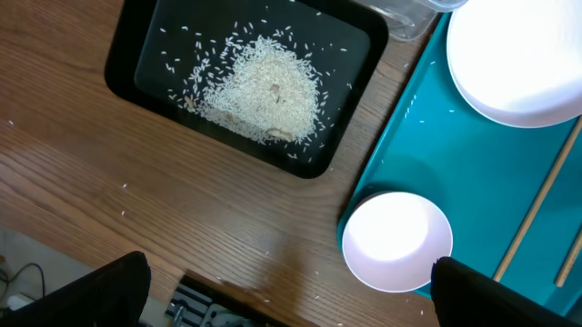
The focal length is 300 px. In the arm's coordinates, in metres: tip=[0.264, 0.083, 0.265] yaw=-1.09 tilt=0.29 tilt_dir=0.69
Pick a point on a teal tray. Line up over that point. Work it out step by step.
Teal tray: pixel (471, 163)
Where the gripper would land: (305, 154)
Error right in the picture ≈ 0.196 m
Error up in the picture ≈ -0.006 m
Picture right, in the arm's axes = (cos(yaw), sin(yaw)) = (cos(-1.09), sin(-1.09)) = (0.462, -0.887)
Picture up, in the arm's axes = (-sin(yaw), cos(yaw)) = (0.887, 0.462)
Move = error right × picture right + error up × picture up = 0.196 × (0.462, -0.887) + (-0.006) × (0.887, 0.462) = (0.085, -0.177) m
Target = tip + move = (0.264, 0.083) + (0.085, -0.177) = (0.349, -0.094) m
Length of the move = √(0.085² + (-0.177)²) = 0.196 m
Lined up to begin with (within 0.02 m)? 0.196 ≥ 0.02, so no
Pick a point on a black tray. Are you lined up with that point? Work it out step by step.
Black tray: pixel (348, 26)
Where the gripper would land: (305, 154)
Error right in the picture ≈ 0.046 m
Error up in the picture ≈ 0.144 m
Picture right, in the arm's axes = (cos(yaw), sin(yaw)) = (cos(-1.09), sin(-1.09)) = (0.462, -0.887)
Picture up, in the arm's axes = (-sin(yaw), cos(yaw)) = (0.887, 0.462)
Move = error right × picture right + error up × picture up = 0.046 × (0.462, -0.887) + 0.144 × (0.887, 0.462) = (0.149, 0.026) m
Target = tip + move = (0.264, 0.083) + (0.149, 0.026) = (0.413, 0.109) m
Length of the move = √(0.149² + 0.026²) = 0.151 m
Lined up (within 0.02 m)? 0.151 ≥ 0.02, so no
